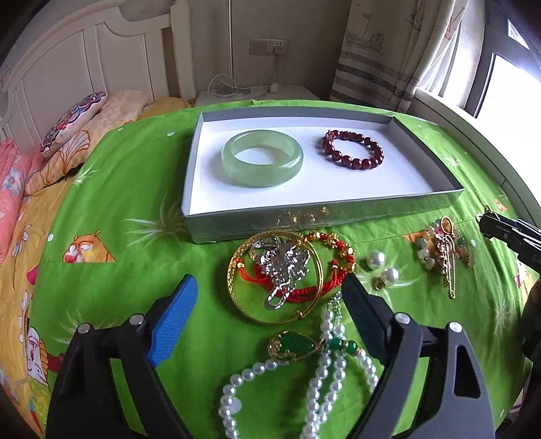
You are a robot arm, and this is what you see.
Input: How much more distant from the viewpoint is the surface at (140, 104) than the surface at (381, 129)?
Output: 14.0 inches behind.
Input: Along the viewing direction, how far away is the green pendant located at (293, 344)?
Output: The green pendant located at (293, 344) sits about 3.9 inches away.
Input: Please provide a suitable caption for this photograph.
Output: Assorted jewellery is arranged in and around a tray on a bright green patterned cloth, with black gripper fingers in the foreground.
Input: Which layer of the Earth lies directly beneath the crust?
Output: The mantle
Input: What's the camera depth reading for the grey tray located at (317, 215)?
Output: The camera is 5.7 inches from the grey tray located at (317, 215).
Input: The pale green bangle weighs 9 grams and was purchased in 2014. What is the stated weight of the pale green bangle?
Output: The stated weight of the pale green bangle is 9 grams.
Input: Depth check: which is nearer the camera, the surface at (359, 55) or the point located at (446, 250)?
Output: It looks like the point located at (446, 250) is nearer.
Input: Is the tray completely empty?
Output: No, the tray is not completely empty.
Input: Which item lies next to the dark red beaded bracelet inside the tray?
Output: A pale green bangle
